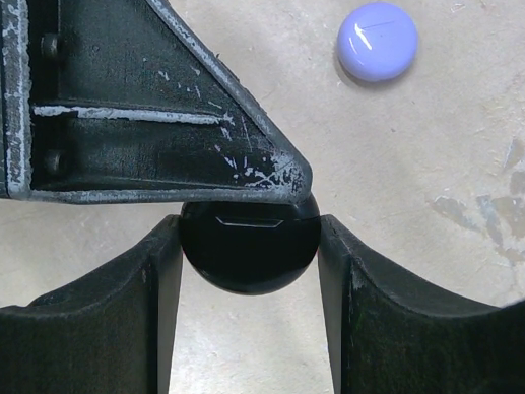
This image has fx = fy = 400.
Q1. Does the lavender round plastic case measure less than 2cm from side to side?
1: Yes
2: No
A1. 2

